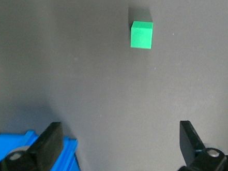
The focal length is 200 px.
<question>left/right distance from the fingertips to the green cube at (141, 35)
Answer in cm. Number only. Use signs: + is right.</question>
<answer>2.3</answer>
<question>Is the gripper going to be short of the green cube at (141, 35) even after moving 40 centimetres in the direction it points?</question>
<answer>No</answer>
